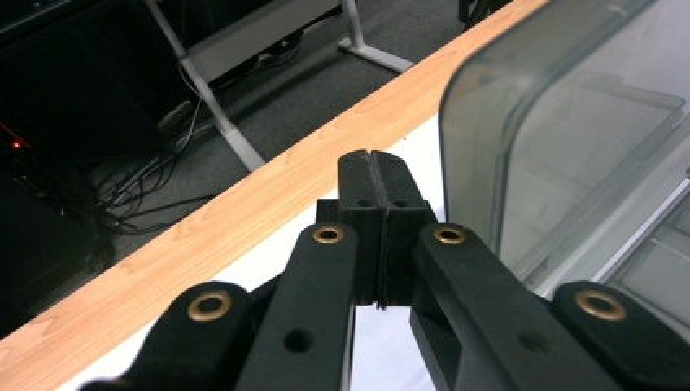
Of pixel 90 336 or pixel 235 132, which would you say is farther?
pixel 235 132

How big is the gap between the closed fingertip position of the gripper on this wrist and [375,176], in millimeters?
12

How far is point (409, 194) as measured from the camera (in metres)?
0.09

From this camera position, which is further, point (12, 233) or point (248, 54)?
point (248, 54)

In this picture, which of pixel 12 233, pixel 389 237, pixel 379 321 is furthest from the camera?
pixel 12 233

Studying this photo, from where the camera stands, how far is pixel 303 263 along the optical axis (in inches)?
2.73

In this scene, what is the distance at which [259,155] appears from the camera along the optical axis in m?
1.41

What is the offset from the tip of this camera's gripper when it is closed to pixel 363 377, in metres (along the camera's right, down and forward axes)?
(0.000, 0.093, 0.073)

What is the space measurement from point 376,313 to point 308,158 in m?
0.18

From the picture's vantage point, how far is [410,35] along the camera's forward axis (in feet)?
5.73

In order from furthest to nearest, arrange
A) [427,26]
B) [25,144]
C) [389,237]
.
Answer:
1. [427,26]
2. [25,144]
3. [389,237]

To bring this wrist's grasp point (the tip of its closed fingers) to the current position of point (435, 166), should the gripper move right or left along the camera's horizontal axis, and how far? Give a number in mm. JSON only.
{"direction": "right", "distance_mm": 58}

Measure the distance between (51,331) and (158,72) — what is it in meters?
1.64

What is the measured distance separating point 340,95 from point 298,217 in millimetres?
1396

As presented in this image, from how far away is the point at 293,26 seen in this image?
156.4 centimetres

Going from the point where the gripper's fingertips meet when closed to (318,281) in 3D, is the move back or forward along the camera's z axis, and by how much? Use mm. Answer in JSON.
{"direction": "back", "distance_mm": 47}

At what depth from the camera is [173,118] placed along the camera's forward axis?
1755mm

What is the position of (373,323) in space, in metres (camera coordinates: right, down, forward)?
(0.016, 0.073, 0.201)

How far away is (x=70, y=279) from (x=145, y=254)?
115.2 centimetres

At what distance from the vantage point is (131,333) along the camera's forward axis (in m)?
0.26

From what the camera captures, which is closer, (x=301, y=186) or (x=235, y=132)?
(x=301, y=186)

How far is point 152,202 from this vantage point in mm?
1414

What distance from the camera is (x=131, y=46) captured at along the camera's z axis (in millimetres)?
1529

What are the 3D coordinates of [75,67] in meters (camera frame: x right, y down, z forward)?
(-0.884, -0.420, 1.148)

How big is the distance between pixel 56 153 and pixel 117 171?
0.791 ft

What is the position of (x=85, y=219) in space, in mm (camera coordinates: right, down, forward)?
(-910, 81, 1227)

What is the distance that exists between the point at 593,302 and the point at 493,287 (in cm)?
1.8
